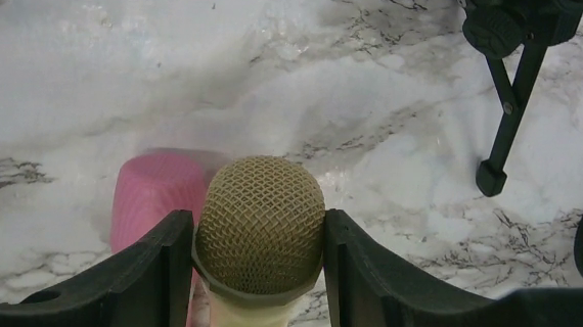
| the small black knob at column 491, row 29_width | 0.9 inches |
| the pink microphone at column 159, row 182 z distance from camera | 6.6 inches |
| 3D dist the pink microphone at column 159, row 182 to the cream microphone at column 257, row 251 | 2.6 inches |
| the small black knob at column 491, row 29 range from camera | 5.9 inches |
